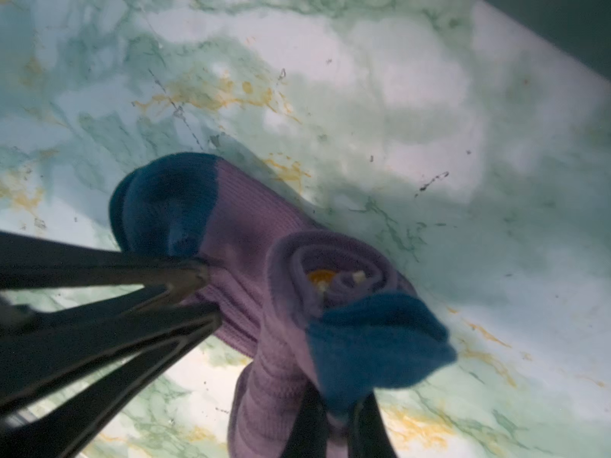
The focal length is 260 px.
Does the camera see point (35,397) at a greater distance than point (328,175)? Return a boolean.
Answer:
false
Tell me if point (497,51) is beyond 50 millimetres from the camera. Return a boolean.
Answer:
true
Checking: how far is point (542,139) from my camera right now? No need to be exact.
Answer:
82 millimetres
Please verify whether the lens is less than 200 millimetres from point (159,57). Return a boolean.
Answer:
true
need distance point (542,139) to point (159,57)
No need to be exact.
Answer:
164 millimetres
Looking at this photo, what's the depth of point (569,234)? No need to be exact.
Answer:
85 millimetres
